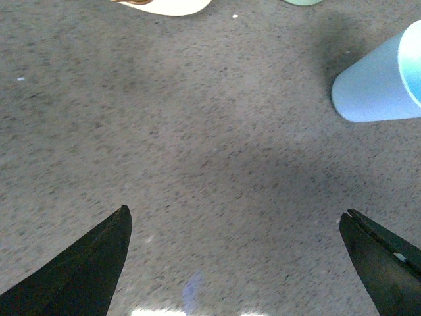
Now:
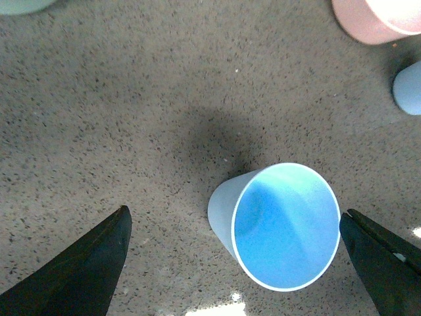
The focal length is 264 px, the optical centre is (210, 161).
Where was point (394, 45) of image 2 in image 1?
out of view
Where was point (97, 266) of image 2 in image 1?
on the gripper
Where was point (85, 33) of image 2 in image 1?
[332, 28]
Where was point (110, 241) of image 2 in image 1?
on the gripper
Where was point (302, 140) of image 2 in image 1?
out of view
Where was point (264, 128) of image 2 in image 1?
out of view
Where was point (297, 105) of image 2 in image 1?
out of view
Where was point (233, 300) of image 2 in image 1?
hidden
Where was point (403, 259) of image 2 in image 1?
on the gripper
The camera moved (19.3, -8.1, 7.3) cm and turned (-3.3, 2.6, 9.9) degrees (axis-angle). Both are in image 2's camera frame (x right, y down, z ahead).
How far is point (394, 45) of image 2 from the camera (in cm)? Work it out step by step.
In image 1: out of view, so can't triangulate
Depth by eye ≈ 31.1 cm
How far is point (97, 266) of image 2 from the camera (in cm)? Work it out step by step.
In image 1: it moves with the camera, so can't triangulate
Depth by eye ≈ 7.7 cm
